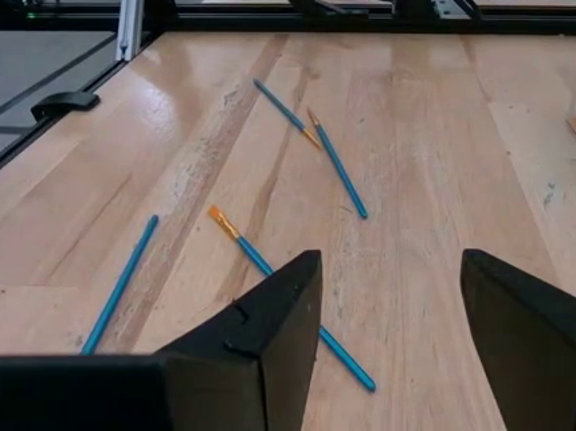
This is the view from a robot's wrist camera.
| TCP lateral offset to the thin blue paintbrush @ (216, 215) | 10 cm left. |
| the thin blue paintbrush @ (216, 215) distance along gripper axis | 18 cm. |
